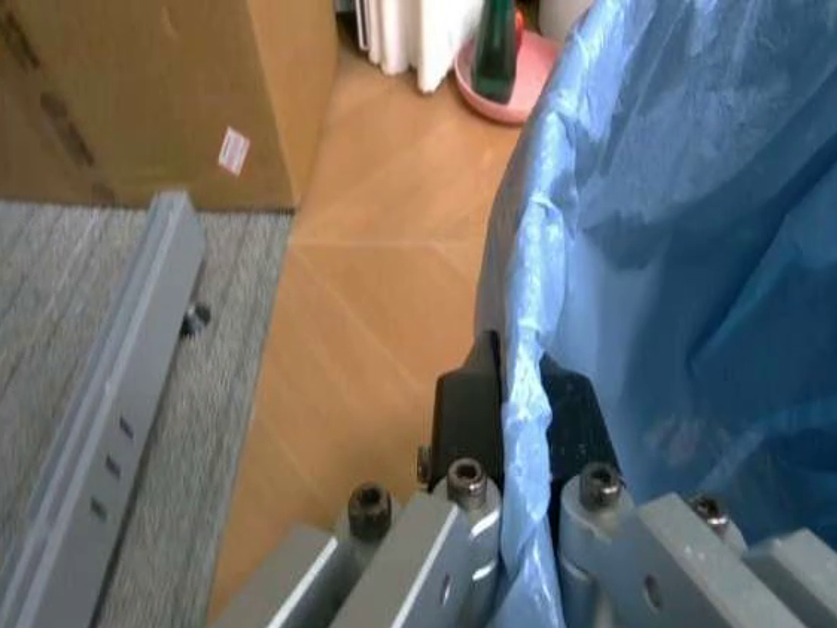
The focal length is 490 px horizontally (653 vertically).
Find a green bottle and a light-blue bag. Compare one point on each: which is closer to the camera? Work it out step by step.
Green bottle: pixel (493, 63), depth ≈ 79.2 cm
Light-blue bag: pixel (718, 219), depth ≈ 18.8 cm
Comparison: 18.8 < 79.2
Closer: light-blue bag
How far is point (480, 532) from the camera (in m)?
0.090
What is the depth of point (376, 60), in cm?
87.0
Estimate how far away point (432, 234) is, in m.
0.686
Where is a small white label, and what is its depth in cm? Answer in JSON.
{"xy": [236, 145], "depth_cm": 62.2}
